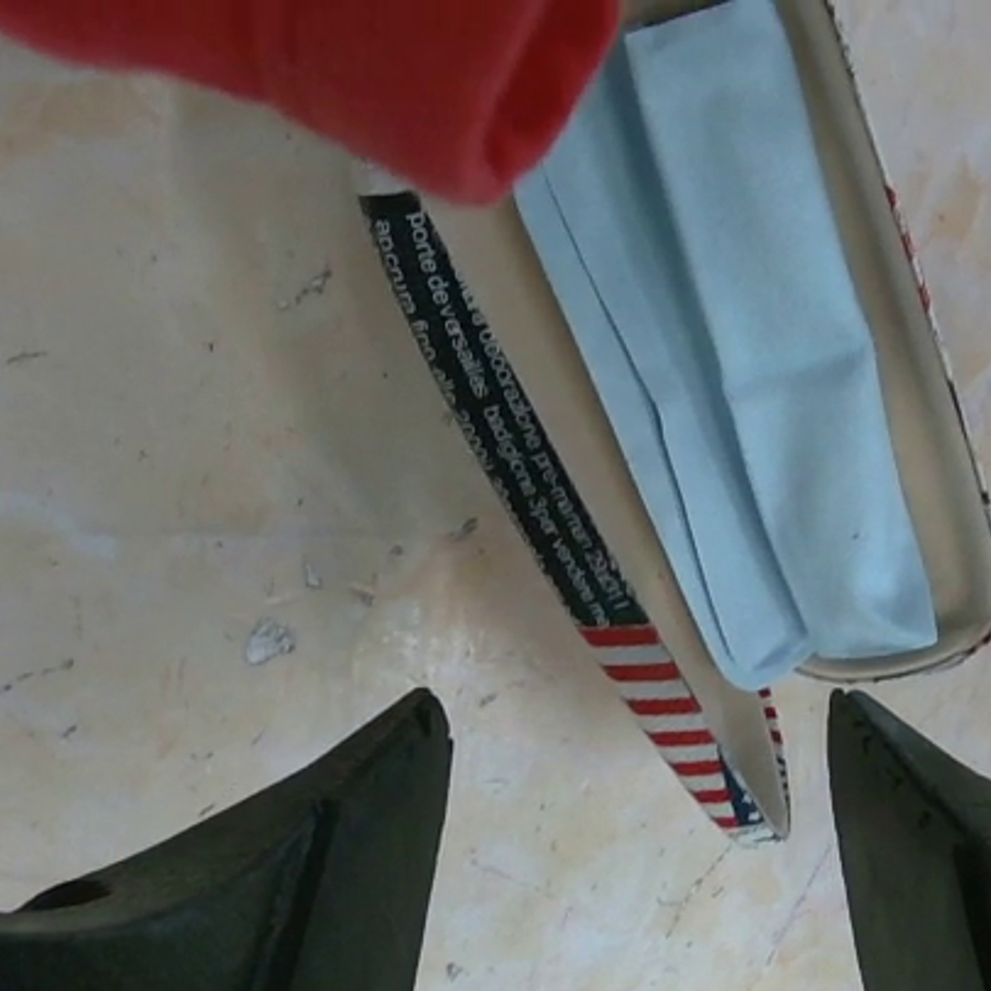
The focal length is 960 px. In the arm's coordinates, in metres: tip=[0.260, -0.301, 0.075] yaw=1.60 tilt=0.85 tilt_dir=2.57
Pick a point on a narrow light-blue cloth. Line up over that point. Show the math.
Narrow light-blue cloth: pixel (676, 214)
Going straight down, the gripper lands at: (480, 629)
Offset right in the image ≈ 0.028 m
Offset up in the image ≈ 0.080 m
Image right, in the arm's axes = (cos(yaw), sin(yaw)) = (cos(1.60), sin(1.60)) = (-0.029, 1.000)
Image up, in the arm's axes = (-sin(yaw), cos(yaw)) = (-1.000, -0.029)
Move = offset right · image right + offset up · image up = 0.028 · (-0.029, 1.000) + 0.080 · (-1.000, -0.029) = (-0.081, 0.026) m
Goal = tip + move = (0.260, -0.301) + (-0.081, 0.026) = (0.179, -0.275) m
Distance to move = √((-0.081)² + 0.026²) = 0.085 m
Lined up already (within 0.02 m)? 0.085 ≥ 0.02, so no
